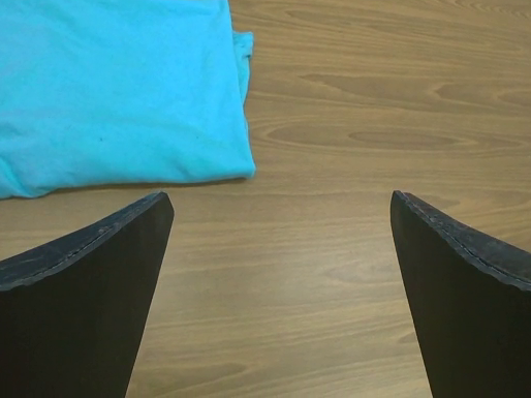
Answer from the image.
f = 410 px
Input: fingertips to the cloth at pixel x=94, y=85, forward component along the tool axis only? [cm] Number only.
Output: 19.9
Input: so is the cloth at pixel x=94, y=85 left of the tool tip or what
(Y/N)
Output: Y
